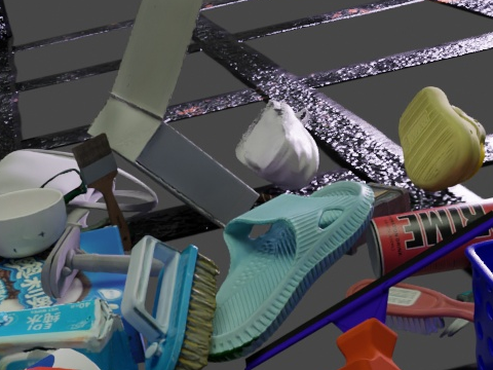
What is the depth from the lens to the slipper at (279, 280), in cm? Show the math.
Edges: (369, 186), (209, 360)
True span across the line of sight ≈ 22.1 cm
Apparent span = sqrt((369 - 209)^2 + (360 - 186)^2) = 236 px
Focal length ≈ 940 px
Distance = focal length * true span / apparent span = 940 * 22.1 / 236 = 88.0 cm
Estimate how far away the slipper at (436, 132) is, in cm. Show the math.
Edges: (432, 86), (432, 191)
True span across the line of sight ≈ 12.6 cm
Apparent span = 191 - 86 = 105 px
Distance = focal length * true span / apparent span = 940 * 12.6 / 105 = 112.8 cm
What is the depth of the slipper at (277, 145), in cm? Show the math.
Edges: (250, 123), (316, 174)
True span across the line of sight ≈ 11.0 cm
Apparent span = sqrt((316 - 250)^2 + (174 - 123)^2) = 83 px
Distance = focal length * true span / apparent span = 940 * 11.0 / 83 = 124.6 cm
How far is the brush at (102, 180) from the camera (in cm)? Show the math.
Edges: (88, 138), (128, 252)
True span across the line of sight ≈ 13.8 cm
Apparent span = sqrt((128 - 88)^2 + (252 - 138)^2) = 121 px
Distance = focal length * true span / apparent span = 940 * 13.8 / 121 = 107.2 cm
